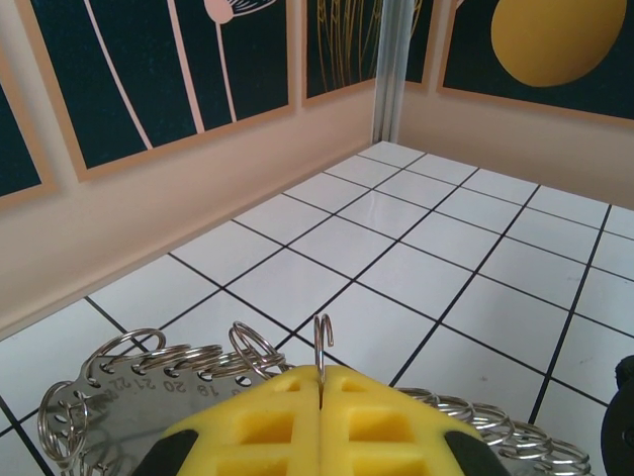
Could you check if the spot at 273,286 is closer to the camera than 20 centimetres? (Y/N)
N
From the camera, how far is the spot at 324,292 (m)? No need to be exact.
Roughly 0.42 metres from the viewpoint.
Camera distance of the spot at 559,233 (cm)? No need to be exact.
It's roughly 53 centimetres from the lens.
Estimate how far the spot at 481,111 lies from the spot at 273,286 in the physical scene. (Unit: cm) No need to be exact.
Best guess: 53 centimetres.
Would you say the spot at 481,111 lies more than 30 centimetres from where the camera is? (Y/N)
Y
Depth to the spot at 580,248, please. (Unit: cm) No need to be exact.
About 50 centimetres.
